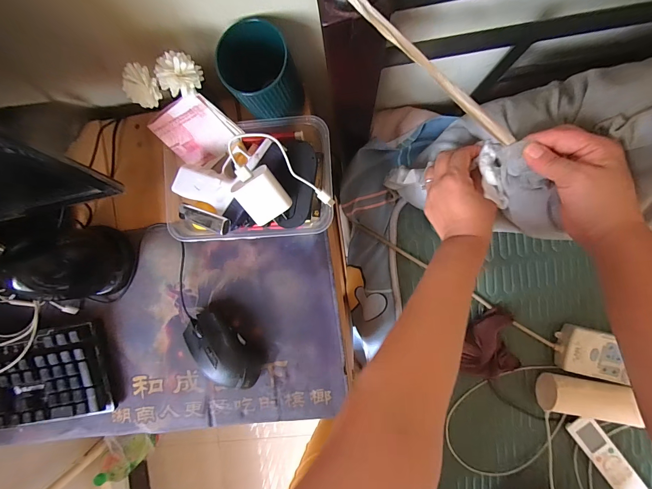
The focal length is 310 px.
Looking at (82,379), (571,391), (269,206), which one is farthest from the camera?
(571,391)

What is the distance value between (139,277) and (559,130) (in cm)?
53.0

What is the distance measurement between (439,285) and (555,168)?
6.02 inches

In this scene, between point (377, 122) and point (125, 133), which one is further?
point (377, 122)

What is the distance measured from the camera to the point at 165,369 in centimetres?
44.3

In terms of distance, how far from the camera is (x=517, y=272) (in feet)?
1.879

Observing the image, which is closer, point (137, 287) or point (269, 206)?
point (269, 206)

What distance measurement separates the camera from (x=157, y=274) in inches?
17.45

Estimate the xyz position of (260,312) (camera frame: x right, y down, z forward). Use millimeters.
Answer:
(-89, 93, 431)

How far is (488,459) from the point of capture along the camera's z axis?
591 millimetres

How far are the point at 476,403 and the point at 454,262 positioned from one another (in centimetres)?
39.7

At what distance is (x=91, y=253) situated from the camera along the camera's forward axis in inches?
16.43

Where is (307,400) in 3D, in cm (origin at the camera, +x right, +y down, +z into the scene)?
(-2.5, 21.1, 42.7)

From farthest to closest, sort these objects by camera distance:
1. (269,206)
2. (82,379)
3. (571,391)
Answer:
(571,391), (82,379), (269,206)

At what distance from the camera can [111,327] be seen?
450mm

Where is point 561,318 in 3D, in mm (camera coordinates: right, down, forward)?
(428, 135, 572)

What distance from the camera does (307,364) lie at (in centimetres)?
42.6

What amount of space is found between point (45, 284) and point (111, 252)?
90mm

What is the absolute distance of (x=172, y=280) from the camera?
44.0 centimetres

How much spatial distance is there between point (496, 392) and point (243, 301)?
0.494 meters

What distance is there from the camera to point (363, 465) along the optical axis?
214mm

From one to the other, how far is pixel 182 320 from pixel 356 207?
34.6 cm

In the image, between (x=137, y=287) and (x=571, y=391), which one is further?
(x=571, y=391)
